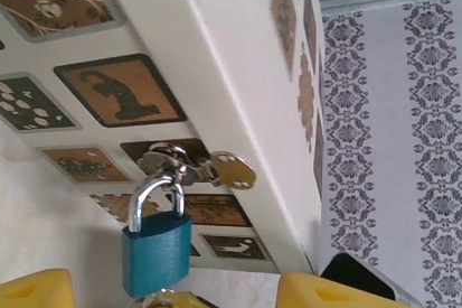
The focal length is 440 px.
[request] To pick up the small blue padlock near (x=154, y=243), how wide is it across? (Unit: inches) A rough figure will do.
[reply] 1 in.
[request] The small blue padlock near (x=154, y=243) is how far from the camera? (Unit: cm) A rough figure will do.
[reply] 14 cm.
